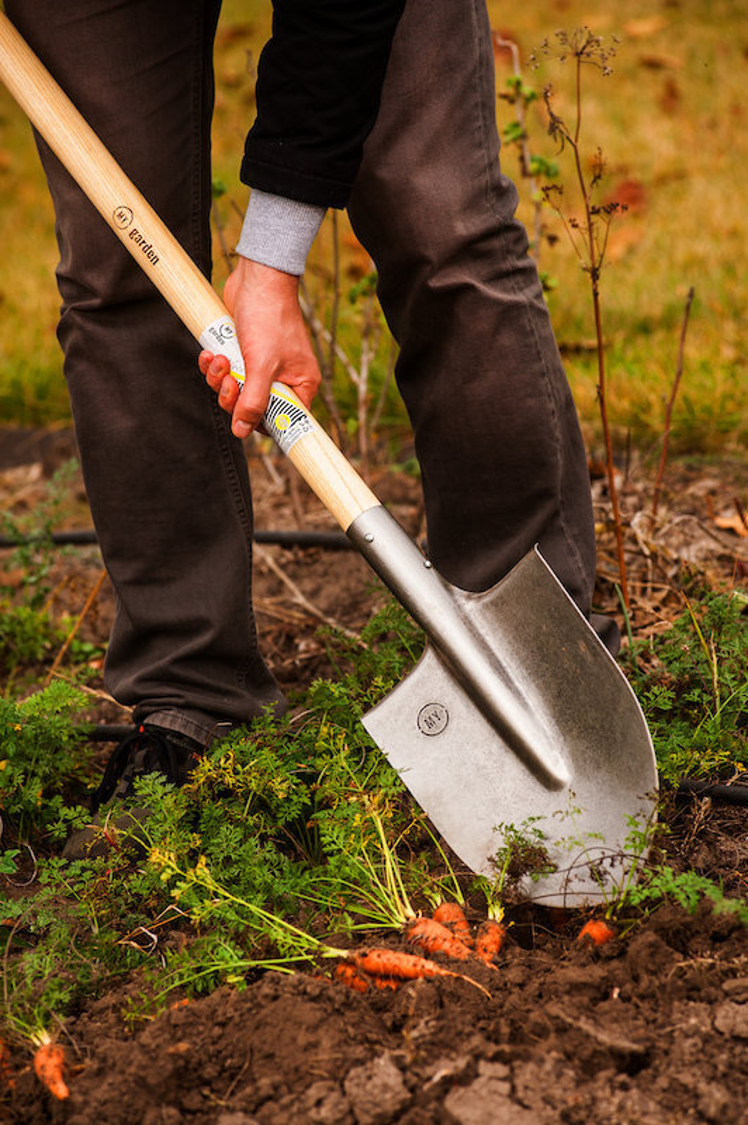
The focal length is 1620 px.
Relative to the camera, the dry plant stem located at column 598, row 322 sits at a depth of 1.6 meters.
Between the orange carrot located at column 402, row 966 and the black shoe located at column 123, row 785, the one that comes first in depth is the orange carrot.
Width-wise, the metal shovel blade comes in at 0.2 meters.
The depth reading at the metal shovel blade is 1.4 meters.
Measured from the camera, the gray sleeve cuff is 1.4 meters away.
